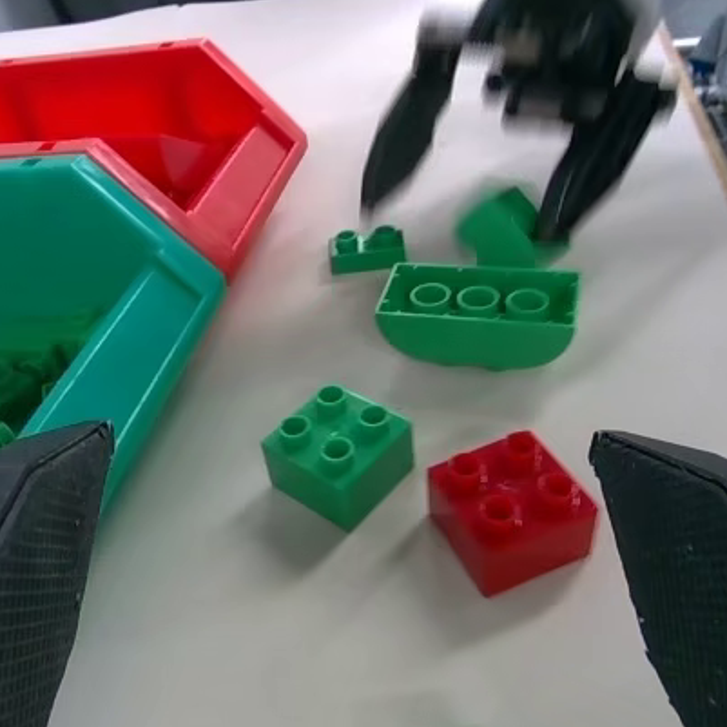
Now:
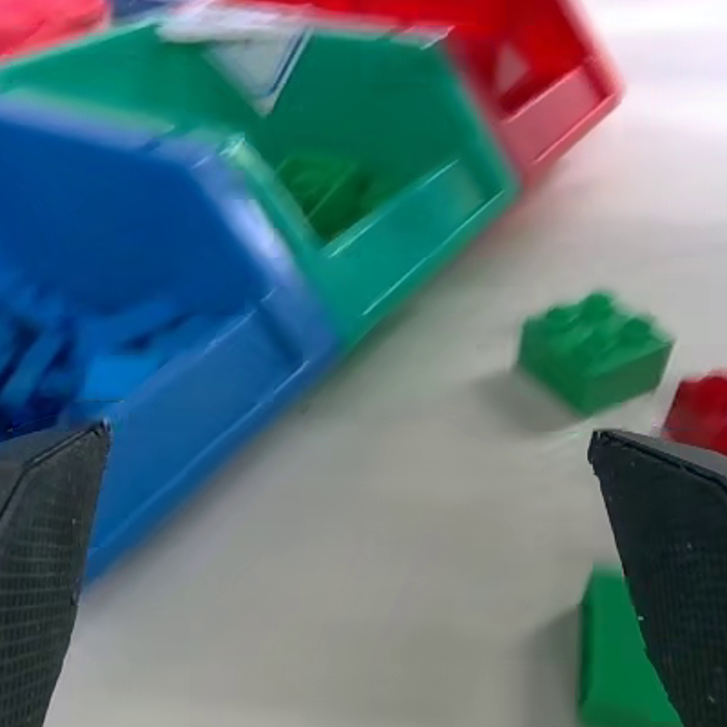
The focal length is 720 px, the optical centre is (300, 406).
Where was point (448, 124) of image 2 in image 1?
[129, 237]
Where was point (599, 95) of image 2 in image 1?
[283, 147]
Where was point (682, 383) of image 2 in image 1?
[430, 471]
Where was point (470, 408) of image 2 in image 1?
[236, 549]
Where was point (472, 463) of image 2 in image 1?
[250, 620]
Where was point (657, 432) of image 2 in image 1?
[425, 516]
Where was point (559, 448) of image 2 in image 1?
[334, 570]
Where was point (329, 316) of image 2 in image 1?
hidden
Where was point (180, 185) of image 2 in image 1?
out of view
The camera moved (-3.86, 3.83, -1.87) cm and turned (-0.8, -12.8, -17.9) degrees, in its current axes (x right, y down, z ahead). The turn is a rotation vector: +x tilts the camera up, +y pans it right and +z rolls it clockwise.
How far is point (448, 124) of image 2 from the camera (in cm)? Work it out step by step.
Match in image 1: (129, 237)
Lens distortion: small
Without the rotation = (129, 237) rotated by (0.8, 12.8, 17.9) degrees = (350, 211)
Disparity in x = 350 − 448 = -98 px
Pixels from centre = 350 − 300 = 50 px
Depth = (focal length × move right − pixels from centre × move ahead) / disparity = (720 × (-3.86) − 50 × (-1.87)) / (-98) = (-2779.2 − (-93.5)) / (-98) = -2685.7 / (-98) = 27.4 cm
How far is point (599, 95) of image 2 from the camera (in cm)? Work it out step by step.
Match in image 1: (283, 147)
Lens distortion: small
Without the rotation = (283, 147) rotated by (0.8, 12.8, 17.9) degrees = (530, 160)
Disparity in x = 530 − 599 = -69 px
Pixels from centre = 530 − 300 = 230 px
Depth = (focal length × move right − pixels from centre × move ahead) / disparity = (720 × (-3.86) − 230 × (-1.87)) / (-69) = (-2779.2 − (-430.1)) / (-69) = -2349.1 / (-69) = 34.0 cm
